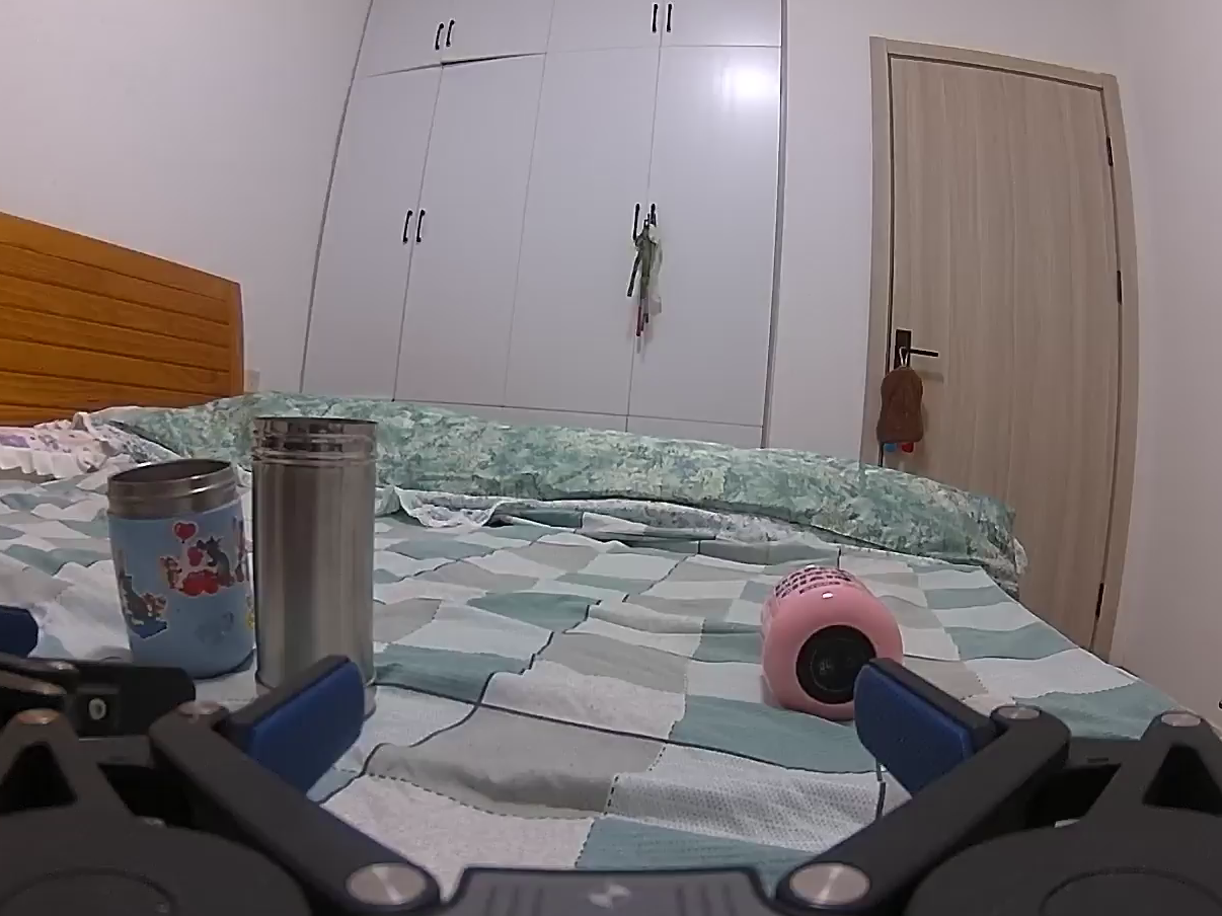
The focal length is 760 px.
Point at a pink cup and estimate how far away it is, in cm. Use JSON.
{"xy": [826, 624], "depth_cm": 39.9}
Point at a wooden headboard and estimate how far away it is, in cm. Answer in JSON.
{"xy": [111, 336], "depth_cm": 170.8}
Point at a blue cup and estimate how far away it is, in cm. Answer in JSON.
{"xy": [179, 542], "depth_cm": 35.0}
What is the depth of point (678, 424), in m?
2.382
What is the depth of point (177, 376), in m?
1.988
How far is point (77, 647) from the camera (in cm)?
34.9
